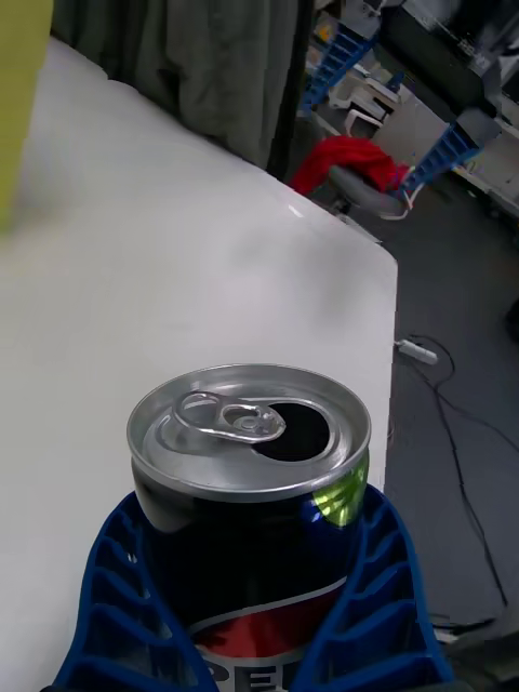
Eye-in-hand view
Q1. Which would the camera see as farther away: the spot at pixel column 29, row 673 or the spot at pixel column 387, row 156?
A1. spot at pixel column 387, row 156

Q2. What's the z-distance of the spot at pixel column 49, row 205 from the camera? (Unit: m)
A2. 0.44

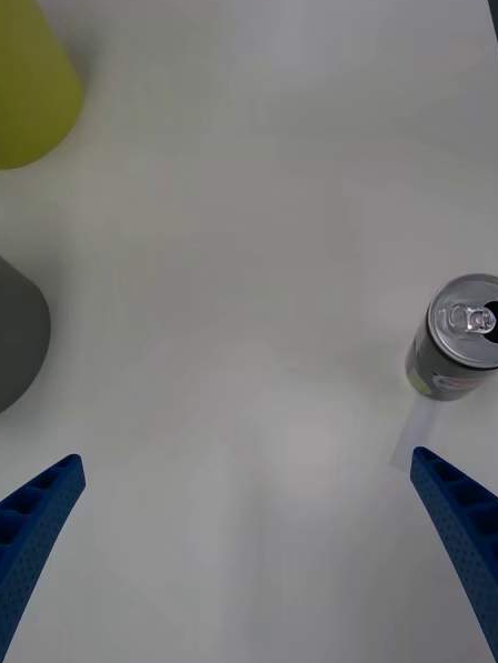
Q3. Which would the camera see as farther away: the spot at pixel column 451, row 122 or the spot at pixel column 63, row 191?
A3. spot at pixel column 63, row 191

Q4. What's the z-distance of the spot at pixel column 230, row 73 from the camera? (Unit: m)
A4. 0.46

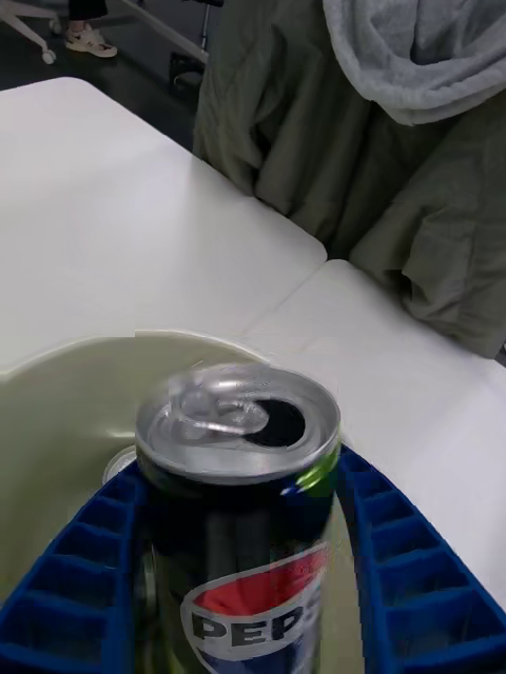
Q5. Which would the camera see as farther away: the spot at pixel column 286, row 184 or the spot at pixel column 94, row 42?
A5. spot at pixel column 94, row 42

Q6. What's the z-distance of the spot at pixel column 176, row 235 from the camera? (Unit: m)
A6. 0.59

